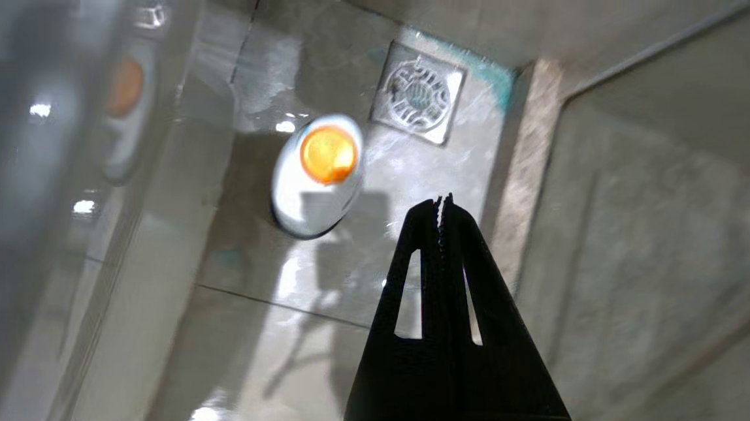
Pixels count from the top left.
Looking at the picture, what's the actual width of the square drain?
Just about 10.1 cm.
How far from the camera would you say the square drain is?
I'd estimate 53.3 cm.
